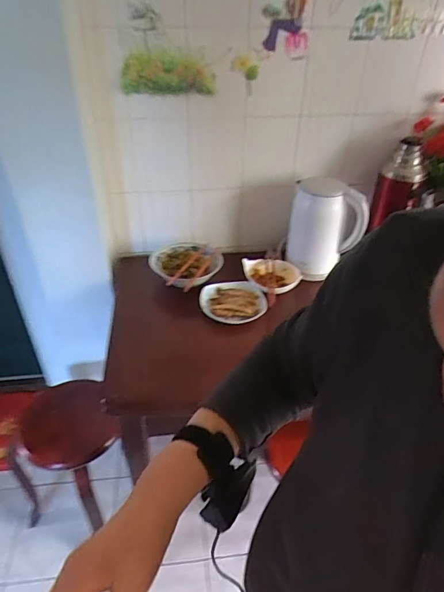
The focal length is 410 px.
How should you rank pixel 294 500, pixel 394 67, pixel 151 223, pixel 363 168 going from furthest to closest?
pixel 151 223
pixel 363 168
pixel 394 67
pixel 294 500

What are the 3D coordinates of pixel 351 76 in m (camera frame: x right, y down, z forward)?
(0.325, -0.552, 1.029)

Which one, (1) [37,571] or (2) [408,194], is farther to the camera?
(1) [37,571]

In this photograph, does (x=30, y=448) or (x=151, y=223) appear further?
(x=151, y=223)

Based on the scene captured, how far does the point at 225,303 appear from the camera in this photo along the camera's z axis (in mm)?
1053

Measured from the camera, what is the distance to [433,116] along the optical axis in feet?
3.467

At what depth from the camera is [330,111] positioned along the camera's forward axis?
1124 millimetres

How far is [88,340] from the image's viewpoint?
133.7cm

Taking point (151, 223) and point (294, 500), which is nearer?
point (294, 500)

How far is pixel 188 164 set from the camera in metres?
1.151

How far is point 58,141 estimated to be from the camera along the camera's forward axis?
97.3 centimetres

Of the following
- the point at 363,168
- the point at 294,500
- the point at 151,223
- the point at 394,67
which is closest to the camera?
the point at 294,500

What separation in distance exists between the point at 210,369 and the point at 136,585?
43.97 inches

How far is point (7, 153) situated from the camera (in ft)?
3.549

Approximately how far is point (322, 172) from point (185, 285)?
0.496 metres

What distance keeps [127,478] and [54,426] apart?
15.41 inches

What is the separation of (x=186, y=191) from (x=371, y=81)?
0.575m

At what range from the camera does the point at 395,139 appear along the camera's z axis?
114.0 centimetres

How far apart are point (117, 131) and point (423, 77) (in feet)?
2.556

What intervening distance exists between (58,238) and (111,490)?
2.757 ft

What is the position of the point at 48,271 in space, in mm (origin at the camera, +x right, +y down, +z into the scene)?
(-575, -81, 1351)

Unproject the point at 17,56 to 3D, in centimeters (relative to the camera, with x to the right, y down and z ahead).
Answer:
(-38.9, -45.7, 77.7)

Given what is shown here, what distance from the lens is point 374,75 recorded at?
1031 mm
